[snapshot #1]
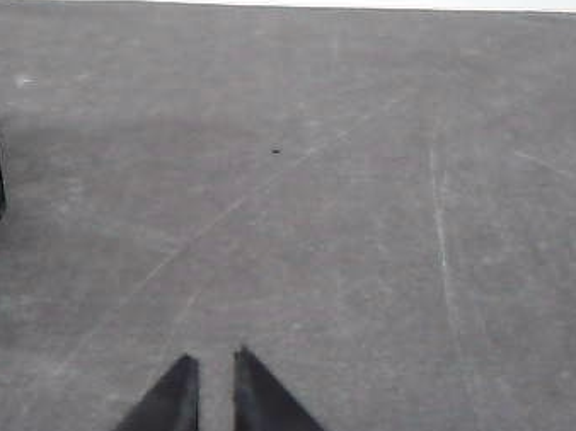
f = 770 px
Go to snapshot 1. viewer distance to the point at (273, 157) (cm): 45.5
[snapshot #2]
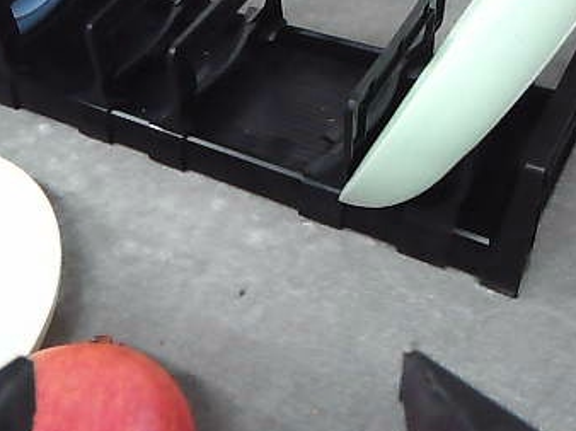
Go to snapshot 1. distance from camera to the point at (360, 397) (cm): 29.7
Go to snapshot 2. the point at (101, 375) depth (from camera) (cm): 25.4
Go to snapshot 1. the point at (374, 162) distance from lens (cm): 45.8
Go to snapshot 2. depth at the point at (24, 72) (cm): 43.7
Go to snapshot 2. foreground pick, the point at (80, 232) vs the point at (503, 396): point at (503, 396)
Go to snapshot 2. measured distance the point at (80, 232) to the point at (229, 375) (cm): 11.6
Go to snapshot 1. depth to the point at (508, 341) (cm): 33.2
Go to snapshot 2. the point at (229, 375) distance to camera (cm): 32.9
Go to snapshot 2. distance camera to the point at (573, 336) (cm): 33.0
